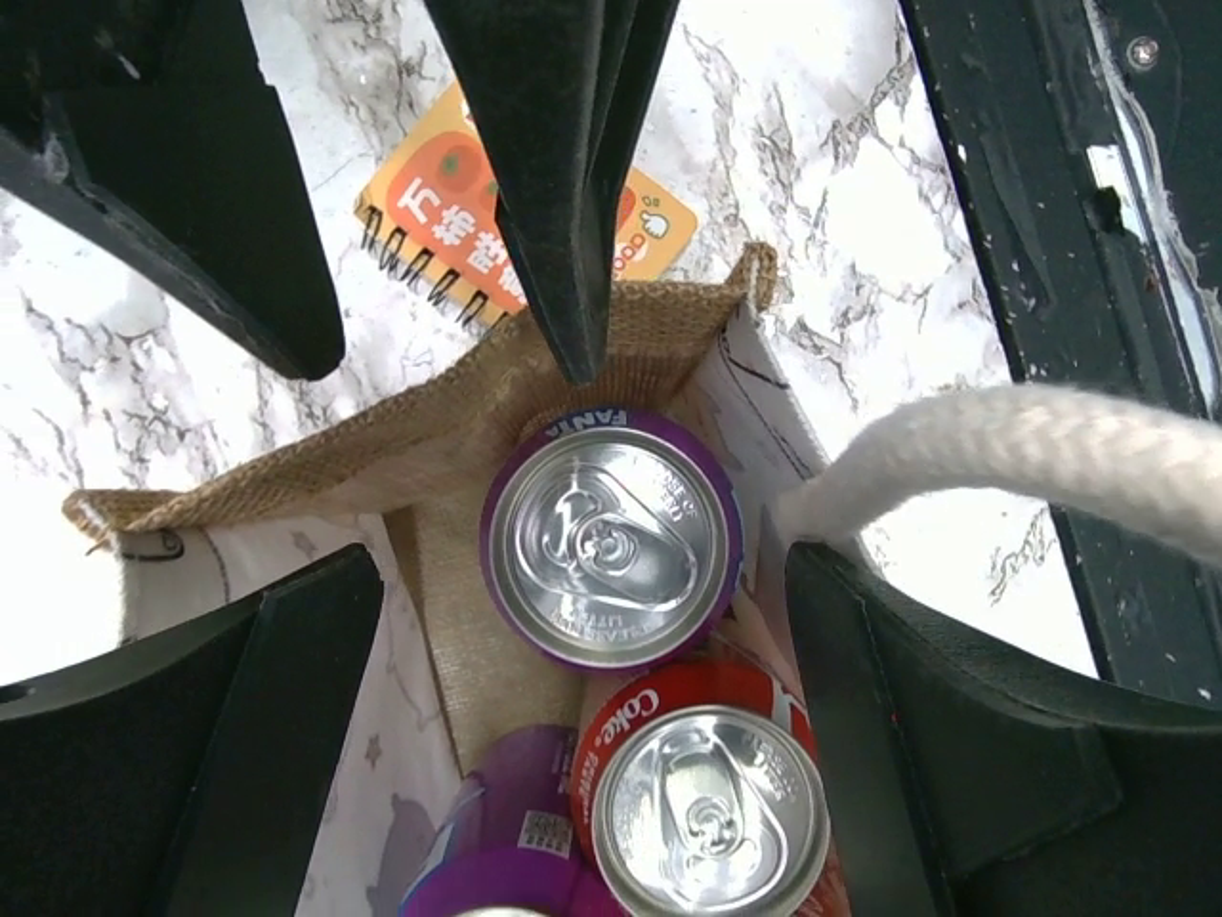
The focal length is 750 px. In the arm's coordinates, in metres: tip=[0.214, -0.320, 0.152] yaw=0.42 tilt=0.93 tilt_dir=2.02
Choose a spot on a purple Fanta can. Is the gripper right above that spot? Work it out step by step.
Purple Fanta can: at (613, 524)
Where the gripper would land: (588, 555)
Error right in the picture ≈ 0.006 m
Error up in the picture ≈ 0.006 m
Picture right, in the arm's axes = (cos(yaw), sin(yaw)) = (cos(0.42), sin(0.42)) = (0.913, 0.408)
Picture up, in the arm's axes = (-sin(yaw), cos(yaw)) = (-0.408, 0.913)
Move = error right × picture right + error up × picture up = 0.006 × (0.913, 0.408) + 0.006 × (-0.408, 0.913) = (0.003, 0.008) m
Goal = tip + move = (0.214, -0.320) + (0.003, 0.008) = (0.217, -0.312) m
Length of the move = √(0.003² + 0.008²) = 0.009 m
Lined up (within 0.02 m)? 0.009 < 0.02, so yes
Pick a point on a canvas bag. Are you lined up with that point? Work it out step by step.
Canvas bag: at (226, 533)
Where the gripper would land: (588, 555)
Error right in the picture ≈ -0.079 m
Error up in the picture ≈ 0.005 m
Picture right, in the arm's axes = (cos(yaw), sin(yaw)) = (cos(0.42), sin(0.42)) = (0.913, 0.408)
Picture up, in the arm's axes = (-sin(yaw), cos(yaw)) = (-0.408, 0.913)
Move = error right × picture right + error up × picture up = -0.079 × (0.913, 0.408) + 0.005 × (-0.408, 0.913) = (-0.074, -0.028) m
Goal = tip + move = (0.214, -0.320) + (-0.074, -0.028) = (0.140, -0.348) m
Length of the move = √((-0.074)² + (-0.028)²) = 0.079 m
Lined up (within 0.02 m)? 0.079 ≥ 0.02, so no
